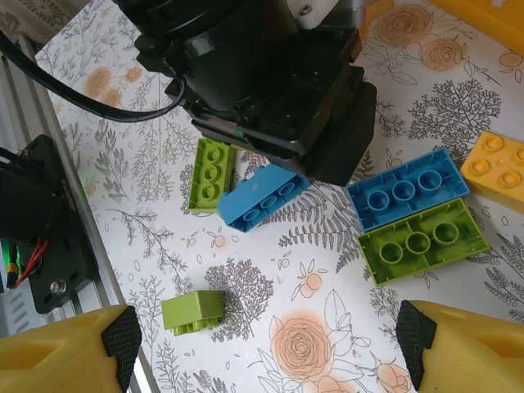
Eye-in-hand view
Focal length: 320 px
Scrolling through this picture from its lower end, which of the orange lego @ column 492, row 169 or the small green brick @ column 197, row 310 do you come across first?
Answer:
the small green brick
If a crop box centered on the blue brick @ column 428, row 180 were slid until it was centered on the small green brick @ column 197, row 310, would it slide left or right?
Answer:
left
If the gripper shifted slightly left, as seen from its camera, would its distance to the blue brick @ column 428, row 180 become smaller or larger?
Answer:
larger
Which image half, left or right, should the arm drop a lid in so it is on the other side from the orange lego @ column 492, row 169?
Answer:
left
Hand placement for shoving the orange lego @ column 492, row 169 away from the gripper: left or right side of it, from the camera's view?
Answer:
left
If the image is read out row by row starting from the top, is the blue brick @ column 428, row 180 reached before the small green brick @ column 197, row 310?
Answer:
yes
